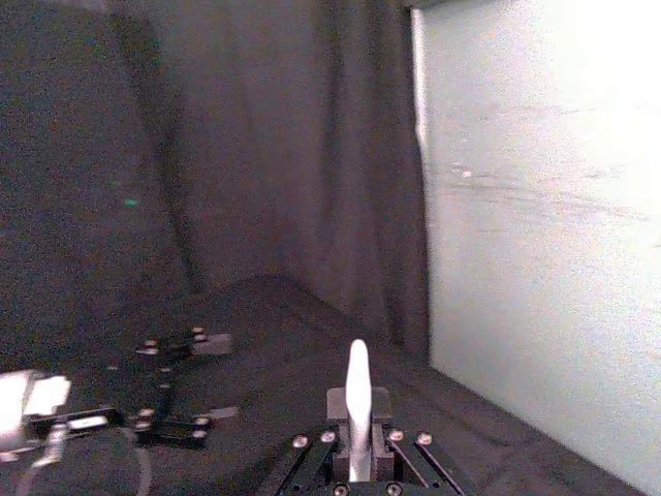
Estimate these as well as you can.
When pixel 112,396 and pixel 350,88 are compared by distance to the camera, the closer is pixel 112,396.
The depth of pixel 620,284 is fifty-seven centimetres.
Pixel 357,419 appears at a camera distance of fourteen centimetres.
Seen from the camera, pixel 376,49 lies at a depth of seventy-four centimetres.
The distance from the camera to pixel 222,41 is sixty-nine centimetres.
